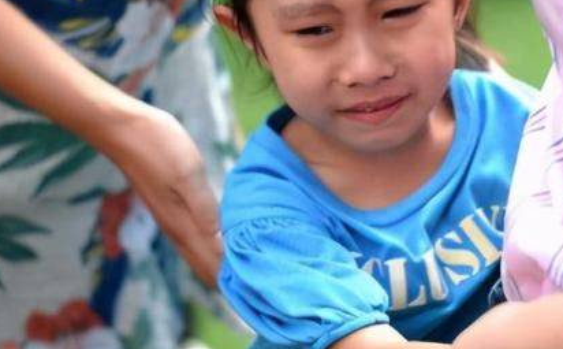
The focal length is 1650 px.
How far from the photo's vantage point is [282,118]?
5.02 feet

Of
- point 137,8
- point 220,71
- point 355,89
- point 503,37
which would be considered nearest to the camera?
point 355,89

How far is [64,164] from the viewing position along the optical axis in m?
1.83

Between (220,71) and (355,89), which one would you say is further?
(220,71)

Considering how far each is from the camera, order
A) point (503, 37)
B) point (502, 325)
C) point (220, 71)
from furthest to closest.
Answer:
point (503, 37), point (220, 71), point (502, 325)

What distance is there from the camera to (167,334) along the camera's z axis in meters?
1.97

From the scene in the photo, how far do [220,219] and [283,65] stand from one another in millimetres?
169

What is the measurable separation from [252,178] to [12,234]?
0.47 metres

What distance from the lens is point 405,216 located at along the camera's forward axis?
1487mm

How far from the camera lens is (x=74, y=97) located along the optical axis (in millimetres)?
1556

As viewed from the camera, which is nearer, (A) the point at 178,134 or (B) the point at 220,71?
(A) the point at 178,134

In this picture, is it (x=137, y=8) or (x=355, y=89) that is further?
(x=137, y=8)

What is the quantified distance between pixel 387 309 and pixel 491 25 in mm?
3095

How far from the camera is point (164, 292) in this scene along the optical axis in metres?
1.98

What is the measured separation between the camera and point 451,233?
4.91 ft

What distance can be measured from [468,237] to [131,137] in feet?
1.07

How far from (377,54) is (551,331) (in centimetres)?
42

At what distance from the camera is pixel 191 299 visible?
2097mm

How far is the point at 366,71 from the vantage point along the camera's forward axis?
4.53 ft

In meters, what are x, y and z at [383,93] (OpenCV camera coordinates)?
(0.09, -0.07, 1.41)

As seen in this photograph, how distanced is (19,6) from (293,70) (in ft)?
1.42

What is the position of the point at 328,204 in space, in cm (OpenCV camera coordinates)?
(4, 3, 147)

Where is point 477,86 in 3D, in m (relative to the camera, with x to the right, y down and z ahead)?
(0.19, -0.08, 1.59)
